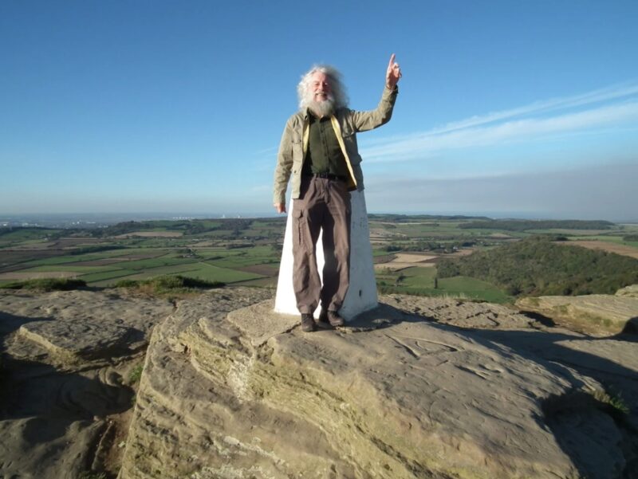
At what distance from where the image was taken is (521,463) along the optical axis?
2637 millimetres

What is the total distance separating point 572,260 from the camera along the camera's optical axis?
84.9ft

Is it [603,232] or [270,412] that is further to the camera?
[603,232]

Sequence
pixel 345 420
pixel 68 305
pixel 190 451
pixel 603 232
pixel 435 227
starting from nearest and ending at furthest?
pixel 345 420 < pixel 190 451 < pixel 68 305 < pixel 603 232 < pixel 435 227

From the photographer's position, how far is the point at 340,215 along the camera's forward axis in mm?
4805

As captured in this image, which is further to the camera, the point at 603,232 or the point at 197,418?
the point at 603,232

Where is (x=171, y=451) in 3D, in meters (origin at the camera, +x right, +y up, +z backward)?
(-1.65, -2.37, -4.23)

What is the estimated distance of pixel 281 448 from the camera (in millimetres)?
3799

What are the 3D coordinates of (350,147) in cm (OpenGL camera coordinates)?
(39, 114, -468)

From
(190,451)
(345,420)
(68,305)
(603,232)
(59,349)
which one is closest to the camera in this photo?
(345,420)

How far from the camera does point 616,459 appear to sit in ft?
10.3

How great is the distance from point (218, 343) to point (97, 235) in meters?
63.9

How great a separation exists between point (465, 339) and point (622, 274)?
15.0 metres

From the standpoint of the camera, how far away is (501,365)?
163 inches

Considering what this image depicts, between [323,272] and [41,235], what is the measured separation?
2643 inches

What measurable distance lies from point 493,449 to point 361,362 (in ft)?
4.93

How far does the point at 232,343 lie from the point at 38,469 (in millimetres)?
2646

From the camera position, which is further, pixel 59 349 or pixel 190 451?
pixel 59 349

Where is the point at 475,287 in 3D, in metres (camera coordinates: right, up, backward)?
(9.82, -3.00, -23.69)

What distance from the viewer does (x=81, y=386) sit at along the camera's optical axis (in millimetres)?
6402

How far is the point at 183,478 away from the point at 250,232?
61.0 m

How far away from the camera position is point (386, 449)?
10.1 feet

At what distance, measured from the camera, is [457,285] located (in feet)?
80.1
